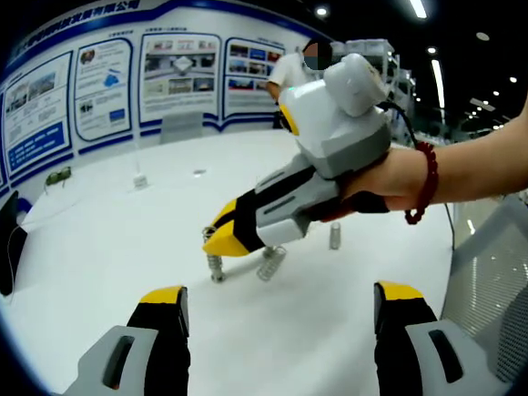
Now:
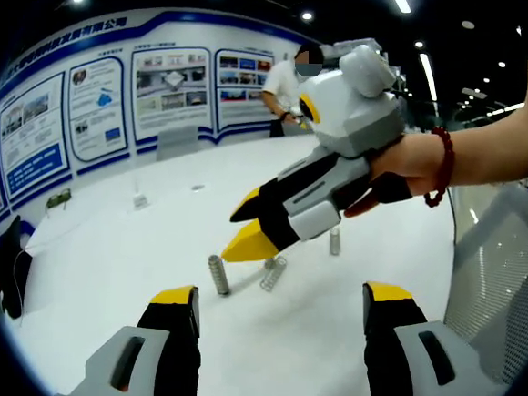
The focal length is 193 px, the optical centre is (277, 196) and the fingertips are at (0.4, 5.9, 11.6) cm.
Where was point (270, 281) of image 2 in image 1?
[268, 270]
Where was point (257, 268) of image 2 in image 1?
[254, 256]
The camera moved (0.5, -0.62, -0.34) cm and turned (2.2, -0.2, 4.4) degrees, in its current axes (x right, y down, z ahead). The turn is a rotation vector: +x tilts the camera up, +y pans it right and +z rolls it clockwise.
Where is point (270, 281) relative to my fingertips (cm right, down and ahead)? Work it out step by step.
Match in image 1: (268, 270)
Lens distortion: small
Without the rotation = (268, 270) rotated by (-2.2, 0.2, -4.4) degrees = (275, 279)
Disparity in x = 275 - 270 = 5 px, too small to triangulate
Depth by eye ≈ 22.1 cm
Right of the camera ≈ -0.8 cm
Down from the camera ≈ 10.4 cm
Offset = (right, down, depth) - fingertips = (-0.8, 10.4, 22.1) - (0.4, 5.9, 11.6) = (-1.2, 4.5, 10.5) cm
Between the fingers? no
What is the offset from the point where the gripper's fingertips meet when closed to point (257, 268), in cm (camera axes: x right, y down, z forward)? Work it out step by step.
Match in image 1: (254, 256)
Lens distortion: small
Without the rotation = (254, 256) rotated by (-2.2, 0.2, -4.4) degrees = (259, 266)
Disparity in x = 259 - 257 = 2 px, too small to triangulate
Depth by eye ≈ 24.8 cm
Right of the camera ≈ -2.7 cm
Down from the camera ≈ 9.7 cm
Offset = (right, down, depth) - fingertips = (-2.7, 9.7, 24.8) - (0.4, 5.9, 11.6) = (-3.1, 3.8, 13.2) cm
Between the fingers? no
